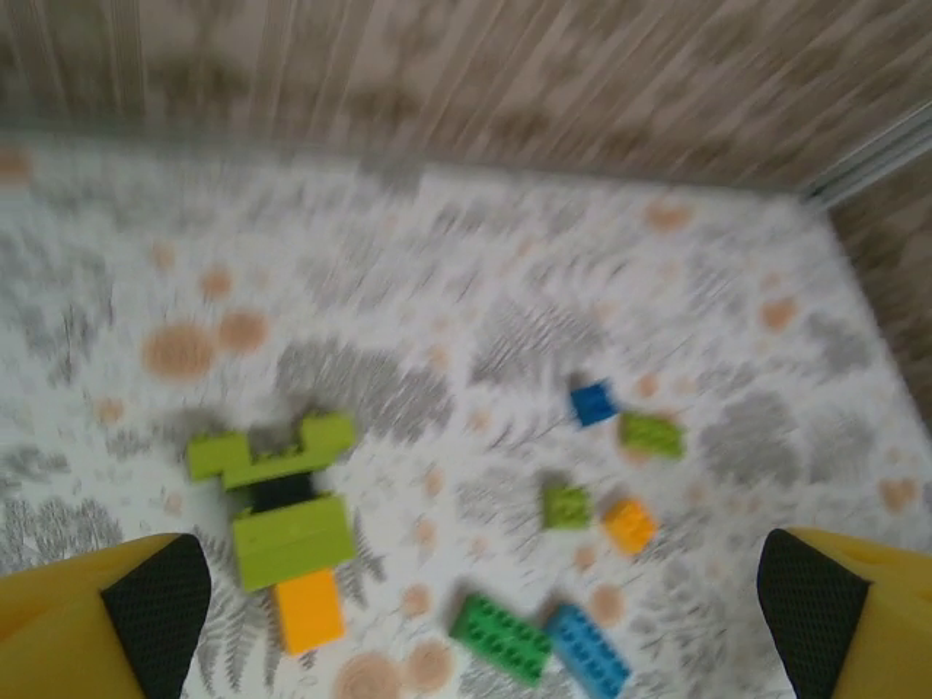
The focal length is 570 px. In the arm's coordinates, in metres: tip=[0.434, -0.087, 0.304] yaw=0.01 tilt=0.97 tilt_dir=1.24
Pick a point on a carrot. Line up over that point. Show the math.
Carrot: pixel (309, 610)
Spot straight below the gripper: (261, 601)
Gap right in the picture: about 0.022 m
Gap up in the picture: about -0.005 m
Picture right, in the arm's axes = (cos(yaw), sin(yaw)) = (cos(0.01), sin(0.01)) = (1.000, 0.010)
Picture up, in the arm's axes = (-sin(yaw), cos(yaw)) = (-0.010, 1.000)
Move = gap right * picture right + gap up * picture up = 0.022 * (1.000, 0.010) + (-0.005) * (-0.010, 1.000) = (0.022, -0.005) m
Goal = tip + move = (0.434, -0.087) + (0.022, -0.005) = (0.456, -0.092) m
Distance to move = sqrt(0.022^2 + (-0.005)^2) = 0.023 m
Lined up before the move (within 0.02 m)? 0.023 >= 0.02, so no
